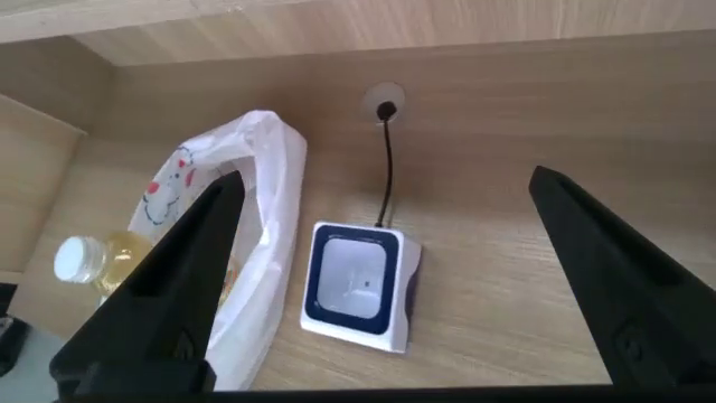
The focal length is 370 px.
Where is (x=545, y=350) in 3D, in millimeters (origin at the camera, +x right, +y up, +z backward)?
(160, -130, -312)

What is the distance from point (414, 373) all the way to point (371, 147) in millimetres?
249

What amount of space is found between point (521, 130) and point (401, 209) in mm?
150

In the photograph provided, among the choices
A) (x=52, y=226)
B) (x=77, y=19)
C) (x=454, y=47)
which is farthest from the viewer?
(x=52, y=226)

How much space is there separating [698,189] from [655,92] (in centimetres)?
10.0

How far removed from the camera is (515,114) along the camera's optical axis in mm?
388

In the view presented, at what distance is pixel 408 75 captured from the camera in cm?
45.4

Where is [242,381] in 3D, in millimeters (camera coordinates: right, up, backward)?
(-121, -191, -381)

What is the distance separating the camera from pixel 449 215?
381 mm

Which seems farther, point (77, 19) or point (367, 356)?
point (367, 356)

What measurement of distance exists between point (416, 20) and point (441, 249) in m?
0.258

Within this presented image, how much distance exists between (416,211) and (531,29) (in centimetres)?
22.9

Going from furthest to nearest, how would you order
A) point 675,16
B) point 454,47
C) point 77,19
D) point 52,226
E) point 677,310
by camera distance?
point 52,226
point 454,47
point 675,16
point 77,19
point 677,310

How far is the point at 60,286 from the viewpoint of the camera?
0.572 meters

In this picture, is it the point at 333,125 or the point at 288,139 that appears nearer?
the point at 288,139

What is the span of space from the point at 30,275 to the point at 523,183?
0.769 m

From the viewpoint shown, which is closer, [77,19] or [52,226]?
[77,19]

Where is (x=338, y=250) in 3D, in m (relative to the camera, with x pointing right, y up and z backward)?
(-0.018, -0.048, -0.342)

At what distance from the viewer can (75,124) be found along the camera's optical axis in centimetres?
65.6

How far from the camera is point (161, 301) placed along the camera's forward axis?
0.072 metres

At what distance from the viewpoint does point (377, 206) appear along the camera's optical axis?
41.4cm

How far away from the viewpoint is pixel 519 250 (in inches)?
13.60

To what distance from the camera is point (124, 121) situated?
2.146 feet
